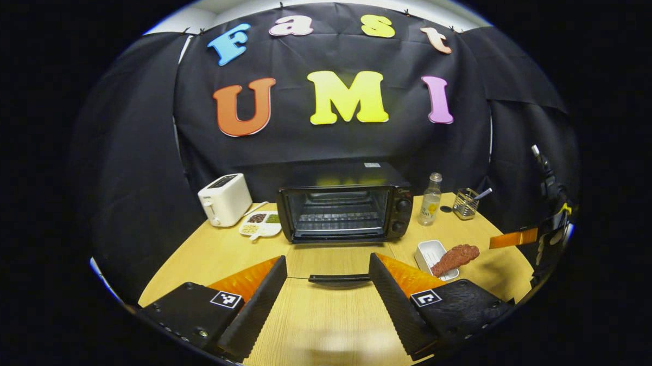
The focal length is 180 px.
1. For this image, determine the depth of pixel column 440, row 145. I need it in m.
about 0.693 m
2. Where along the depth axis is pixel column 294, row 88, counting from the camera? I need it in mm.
about 622 mm
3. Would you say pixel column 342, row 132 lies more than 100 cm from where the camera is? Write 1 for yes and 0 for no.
0
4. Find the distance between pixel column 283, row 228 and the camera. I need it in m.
about 0.436 m
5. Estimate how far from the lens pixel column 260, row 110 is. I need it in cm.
about 64.4 cm
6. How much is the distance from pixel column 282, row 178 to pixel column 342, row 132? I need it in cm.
about 34.1 cm
